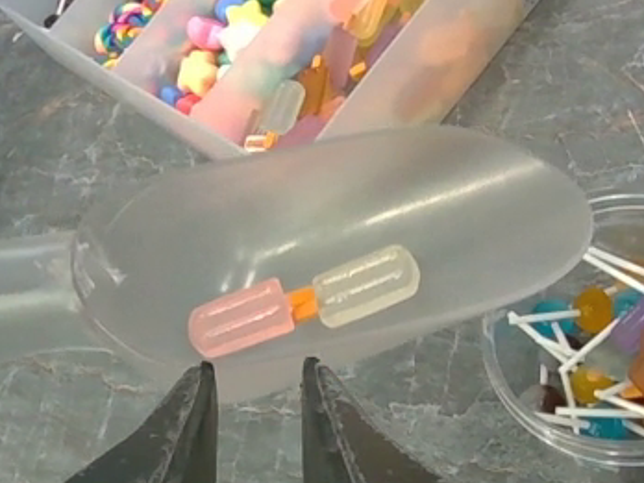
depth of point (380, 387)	0.318 m
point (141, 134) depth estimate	0.457 m
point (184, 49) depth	0.426 m
